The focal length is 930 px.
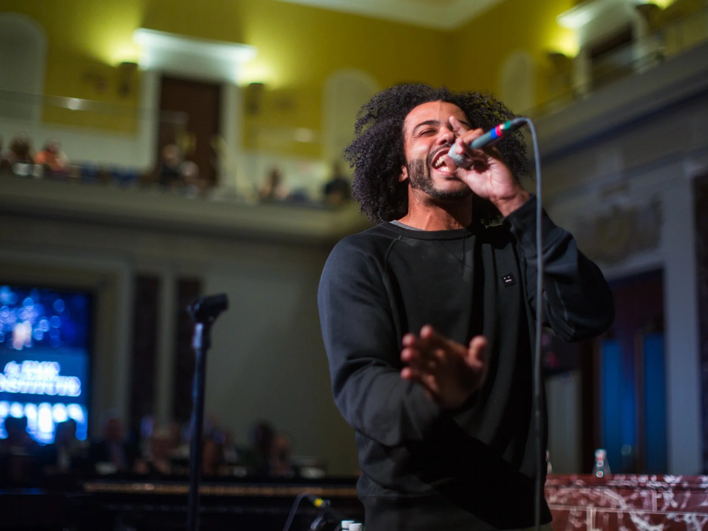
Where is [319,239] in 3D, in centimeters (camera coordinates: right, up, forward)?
(-47, 35, 1272)

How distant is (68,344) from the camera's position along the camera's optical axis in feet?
37.6

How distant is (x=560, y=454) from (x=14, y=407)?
6.27m

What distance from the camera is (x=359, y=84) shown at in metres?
14.8

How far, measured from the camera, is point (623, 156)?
9.14m

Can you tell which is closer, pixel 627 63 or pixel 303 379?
pixel 627 63

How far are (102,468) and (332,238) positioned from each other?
545 cm

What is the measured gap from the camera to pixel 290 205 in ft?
40.5

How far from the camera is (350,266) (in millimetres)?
1853

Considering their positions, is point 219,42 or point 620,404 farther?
point 219,42

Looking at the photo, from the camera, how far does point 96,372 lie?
11.5 meters

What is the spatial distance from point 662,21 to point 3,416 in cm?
836

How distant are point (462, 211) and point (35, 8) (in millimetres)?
12643

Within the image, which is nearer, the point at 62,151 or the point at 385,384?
the point at 385,384

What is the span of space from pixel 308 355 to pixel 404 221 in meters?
10.8

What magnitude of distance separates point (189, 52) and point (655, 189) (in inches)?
313

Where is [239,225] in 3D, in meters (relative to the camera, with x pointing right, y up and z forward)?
(-1.51, 0.53, 12.20)

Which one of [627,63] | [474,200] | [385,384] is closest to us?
[385,384]

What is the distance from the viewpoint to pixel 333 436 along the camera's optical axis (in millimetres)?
12569

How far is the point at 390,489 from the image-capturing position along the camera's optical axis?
5.66 ft

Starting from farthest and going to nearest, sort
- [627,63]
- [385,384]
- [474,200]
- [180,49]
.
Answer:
[180,49], [627,63], [474,200], [385,384]

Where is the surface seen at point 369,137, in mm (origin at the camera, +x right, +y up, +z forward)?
(38, 318, 2299)

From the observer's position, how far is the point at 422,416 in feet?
5.03
